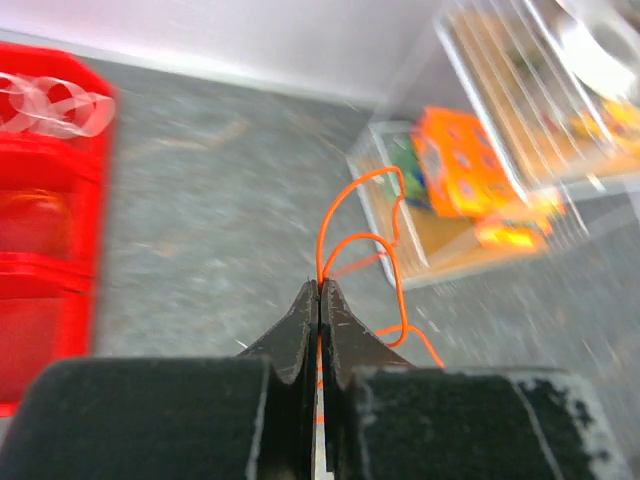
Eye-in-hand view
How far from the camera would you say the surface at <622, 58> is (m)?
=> The surface at <622, 58> sits about 0.278 m away.
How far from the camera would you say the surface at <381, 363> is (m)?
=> The surface at <381, 363> sits about 0.077 m away.
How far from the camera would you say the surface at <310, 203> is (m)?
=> The surface at <310, 203> sits about 0.533 m away.
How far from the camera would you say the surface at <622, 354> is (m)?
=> The surface at <622, 354> sits about 0.608 m away.
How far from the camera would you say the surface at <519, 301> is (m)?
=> The surface at <519, 301> sits about 0.583 m away.
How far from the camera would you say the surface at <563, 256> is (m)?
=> The surface at <563, 256> sits about 0.648 m away.
